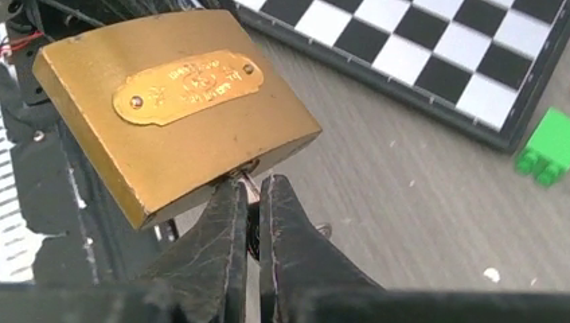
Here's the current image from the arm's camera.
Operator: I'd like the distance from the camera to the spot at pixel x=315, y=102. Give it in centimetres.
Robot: Approximately 46.4 centimetres.
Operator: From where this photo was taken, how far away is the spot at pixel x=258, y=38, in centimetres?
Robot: The spot at pixel x=258, y=38 sits about 48.9 centimetres away.
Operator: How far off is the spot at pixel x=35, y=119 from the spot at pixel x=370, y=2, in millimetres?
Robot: Best guess: 290 millimetres.
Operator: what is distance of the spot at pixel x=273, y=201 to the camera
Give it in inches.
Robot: Roughly 4.7 inches from the viewpoint.
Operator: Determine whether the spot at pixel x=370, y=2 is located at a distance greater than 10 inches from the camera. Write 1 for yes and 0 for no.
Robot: 1
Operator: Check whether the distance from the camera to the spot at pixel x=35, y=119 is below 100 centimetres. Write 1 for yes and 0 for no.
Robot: 1
